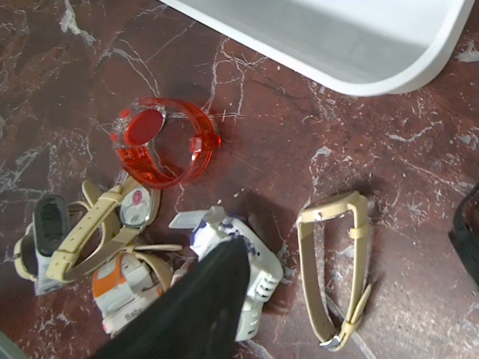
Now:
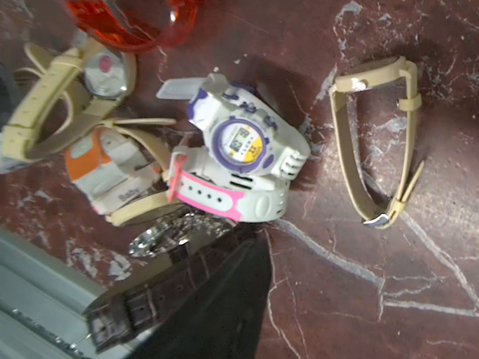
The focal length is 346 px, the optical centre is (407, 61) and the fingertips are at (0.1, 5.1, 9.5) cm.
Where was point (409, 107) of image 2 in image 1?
[356, 236]
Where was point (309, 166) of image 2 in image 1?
[282, 289]
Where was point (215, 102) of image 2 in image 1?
[211, 231]
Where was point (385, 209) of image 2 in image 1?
[338, 332]
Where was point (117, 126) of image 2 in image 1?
[135, 252]
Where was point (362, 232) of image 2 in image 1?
[322, 357]
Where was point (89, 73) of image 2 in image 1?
[124, 206]
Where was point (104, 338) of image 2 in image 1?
out of view
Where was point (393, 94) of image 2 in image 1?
[349, 224]
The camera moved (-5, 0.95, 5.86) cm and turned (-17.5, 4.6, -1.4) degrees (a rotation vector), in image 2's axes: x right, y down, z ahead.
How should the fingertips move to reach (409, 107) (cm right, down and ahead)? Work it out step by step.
In image 1: (356, 236)
Lens distortion: small
Without the rotation = (356, 236) rotated by (17.5, -4.6, 1.4) degrees = (331, 118)
Parallax in x = 331 - 409 = -78 px
Pixels from centre = 331 - 407 = -76 px
Depth = (focal length · move right - pixels from centre · move ahead) / parallax = (346 · (-5) - (-76) · 5.86) / (-78) = (-1730 - (-445.36)) / (-78) = -1284.64 / (-78) = 16.5 cm
Right of the camera = (x - centre x) · depth / focal length = (409 - 407) · 16.5 / 346 = 0.1 cm
Down from the camera = (y - centre y) · depth / focal length = (107 - 61) · 16.5 / 346 = 2.2 cm
From the fingertips = (right, down, depth) - fingertips = (0.1, 2.2, 16.5) - (0.1, 5.1, 9.5) = (0.0, -2.9, 7.0) cm
Between the fingers? no
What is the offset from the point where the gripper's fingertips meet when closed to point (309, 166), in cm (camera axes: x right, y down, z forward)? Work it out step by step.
In image 1: (282, 289)
Lens distortion: small
Without the rotation = (282, 289) rotated by (17.5, -4.6, 1.4) degrees = (265, 161)
Parallax in x = 265 - 309 = -44 px
Pixels from centre = 265 - 407 = -142 px
Depth = (focal length · move right - pixels from centre · move ahead) / parallax = (346 · (-5) - (-142) · 5.86) / (-44) = (-1730 - (-832.12)) / (-44) = -897.88 / (-44) = 20.4 cm
Right of the camera ≈ -5.8 cm
Down from the camera ≈ 5.8 cm
From the fingertips = (right, down, depth) - fingertips = (-5.8, 5.8, 20.4) - (0.1, 5.1, 9.5) = (-5.9, 0.7, 10.9) cm
Between the fingers? no
